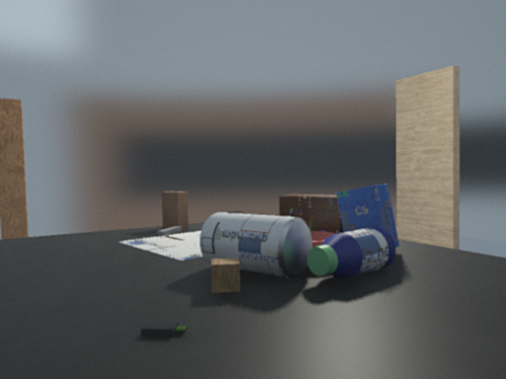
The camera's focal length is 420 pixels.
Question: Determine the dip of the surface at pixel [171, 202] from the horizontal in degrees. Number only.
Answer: 90

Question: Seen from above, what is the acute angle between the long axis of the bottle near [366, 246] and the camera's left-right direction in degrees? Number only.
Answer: 40

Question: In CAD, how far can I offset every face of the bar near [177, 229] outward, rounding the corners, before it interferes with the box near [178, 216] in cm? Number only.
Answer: 0.7

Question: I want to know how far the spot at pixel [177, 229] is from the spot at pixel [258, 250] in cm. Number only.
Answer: 41.1

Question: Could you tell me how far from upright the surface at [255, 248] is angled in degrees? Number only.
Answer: 3

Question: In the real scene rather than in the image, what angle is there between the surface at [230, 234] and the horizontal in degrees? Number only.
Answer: 66

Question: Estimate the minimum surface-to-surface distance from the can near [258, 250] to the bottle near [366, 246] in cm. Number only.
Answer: 1.3

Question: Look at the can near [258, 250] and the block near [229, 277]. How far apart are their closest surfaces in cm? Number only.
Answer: 2.1

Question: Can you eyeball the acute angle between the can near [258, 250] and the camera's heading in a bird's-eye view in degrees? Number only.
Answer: 52

